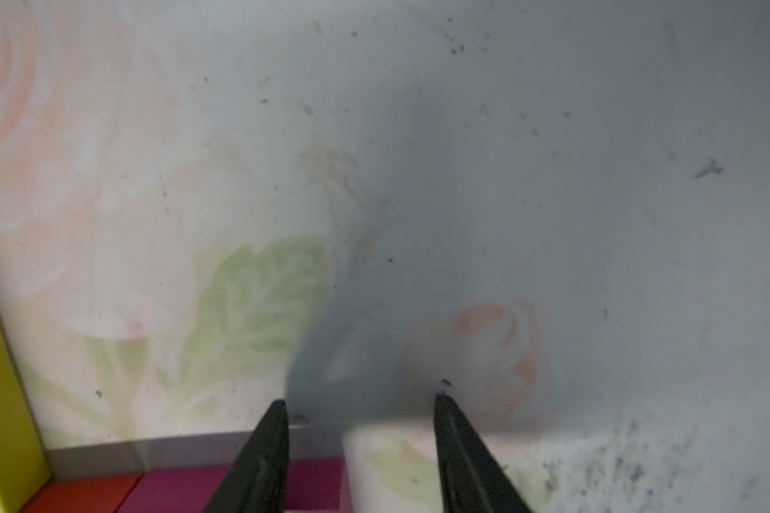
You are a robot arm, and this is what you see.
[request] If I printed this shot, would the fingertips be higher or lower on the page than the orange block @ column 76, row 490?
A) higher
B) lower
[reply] A
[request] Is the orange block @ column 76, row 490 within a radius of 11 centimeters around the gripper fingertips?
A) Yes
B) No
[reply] A
